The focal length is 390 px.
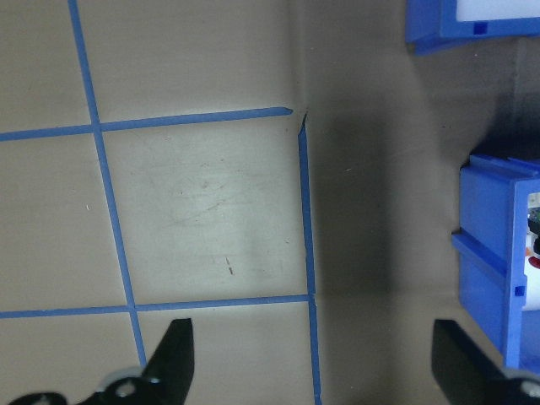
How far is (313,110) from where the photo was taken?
450 mm

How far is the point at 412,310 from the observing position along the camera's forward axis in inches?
20.07

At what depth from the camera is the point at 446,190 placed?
467mm

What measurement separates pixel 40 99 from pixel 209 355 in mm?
391

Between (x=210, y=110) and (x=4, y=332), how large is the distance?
42.8cm

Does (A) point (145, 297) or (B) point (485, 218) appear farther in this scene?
(A) point (145, 297)

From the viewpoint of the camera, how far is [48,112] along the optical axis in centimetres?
46.2

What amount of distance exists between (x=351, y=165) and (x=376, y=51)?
12.9cm

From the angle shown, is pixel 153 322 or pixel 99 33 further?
pixel 153 322

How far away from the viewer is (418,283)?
1.640 feet

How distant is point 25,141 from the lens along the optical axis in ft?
1.550

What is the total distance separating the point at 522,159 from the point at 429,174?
0.107 meters

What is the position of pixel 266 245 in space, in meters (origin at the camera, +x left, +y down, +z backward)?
(0.009, 0.055, -0.495)

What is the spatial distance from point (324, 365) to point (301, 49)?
0.410 metres

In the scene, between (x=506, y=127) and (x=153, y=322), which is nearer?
(x=506, y=127)

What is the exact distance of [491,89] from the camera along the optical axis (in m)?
0.436

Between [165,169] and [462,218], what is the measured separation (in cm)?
36.3

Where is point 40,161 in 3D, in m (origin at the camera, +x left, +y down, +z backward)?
(0.285, -0.051, -0.478)

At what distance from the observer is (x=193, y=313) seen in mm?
525

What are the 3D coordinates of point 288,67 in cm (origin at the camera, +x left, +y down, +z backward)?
(-1.7, -15.2, -43.9)

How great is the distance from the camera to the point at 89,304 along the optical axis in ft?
1.730
